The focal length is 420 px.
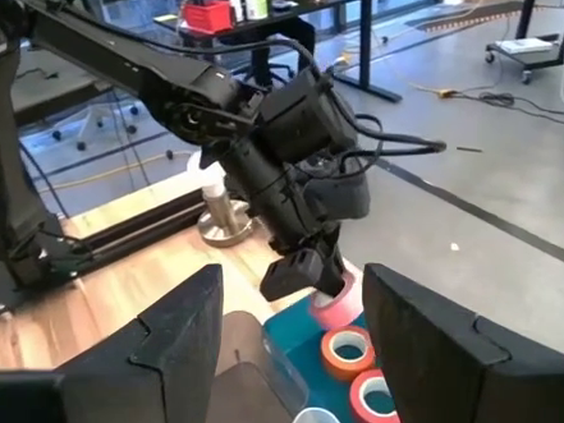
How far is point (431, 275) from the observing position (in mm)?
1744

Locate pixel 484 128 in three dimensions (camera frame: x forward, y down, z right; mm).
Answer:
(2721, -537, 1301)

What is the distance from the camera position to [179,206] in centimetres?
76.3

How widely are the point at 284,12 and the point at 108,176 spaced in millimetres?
1470

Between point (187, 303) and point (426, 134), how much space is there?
2846 mm

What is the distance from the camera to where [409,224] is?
6.612 ft

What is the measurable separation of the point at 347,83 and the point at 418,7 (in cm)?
225.9

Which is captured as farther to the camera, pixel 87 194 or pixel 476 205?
pixel 87 194

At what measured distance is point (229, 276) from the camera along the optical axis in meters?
0.63

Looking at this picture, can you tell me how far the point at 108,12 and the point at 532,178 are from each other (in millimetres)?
3197

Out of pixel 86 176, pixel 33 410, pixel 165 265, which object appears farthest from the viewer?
pixel 86 176

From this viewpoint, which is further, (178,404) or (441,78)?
(441,78)

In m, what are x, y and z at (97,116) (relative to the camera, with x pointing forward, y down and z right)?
(3.213, -0.758, -1.477)

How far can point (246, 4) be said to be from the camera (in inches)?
88.90

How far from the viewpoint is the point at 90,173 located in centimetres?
261.9

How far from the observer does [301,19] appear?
2.95 metres

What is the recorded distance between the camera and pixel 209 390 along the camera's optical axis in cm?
9.0

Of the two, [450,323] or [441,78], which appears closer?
[450,323]

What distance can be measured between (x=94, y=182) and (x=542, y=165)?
8.612 ft

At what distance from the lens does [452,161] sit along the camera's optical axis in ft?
7.99

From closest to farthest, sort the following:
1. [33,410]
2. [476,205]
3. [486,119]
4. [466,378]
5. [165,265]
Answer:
1. [33,410]
2. [466,378]
3. [165,265]
4. [476,205]
5. [486,119]

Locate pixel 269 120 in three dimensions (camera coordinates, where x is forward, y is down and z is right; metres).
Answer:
(0.367, -0.081, -0.012)

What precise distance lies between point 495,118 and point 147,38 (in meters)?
2.92
